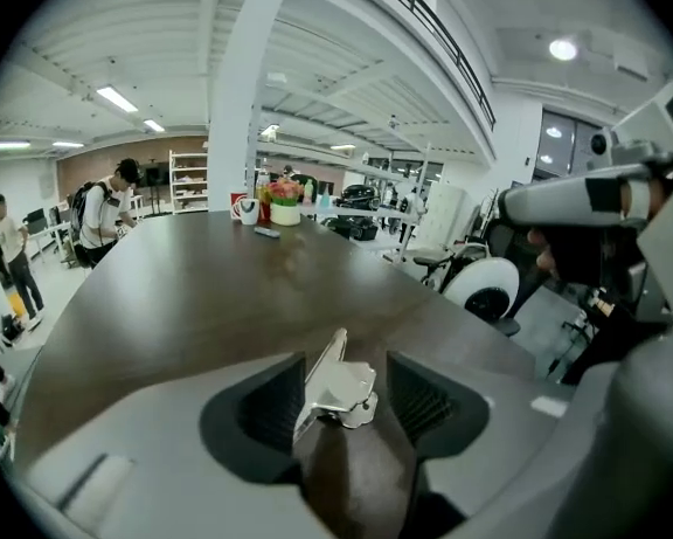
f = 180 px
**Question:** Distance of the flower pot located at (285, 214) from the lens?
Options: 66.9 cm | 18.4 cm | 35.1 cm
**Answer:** 66.9 cm

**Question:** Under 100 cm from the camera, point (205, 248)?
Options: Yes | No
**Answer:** Yes

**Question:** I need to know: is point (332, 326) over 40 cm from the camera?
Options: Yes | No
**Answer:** No

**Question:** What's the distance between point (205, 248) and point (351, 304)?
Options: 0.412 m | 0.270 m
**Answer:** 0.412 m

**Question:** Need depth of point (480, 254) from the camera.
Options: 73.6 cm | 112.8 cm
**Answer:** 73.6 cm

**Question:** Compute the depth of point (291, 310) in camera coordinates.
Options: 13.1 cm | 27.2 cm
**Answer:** 27.2 cm

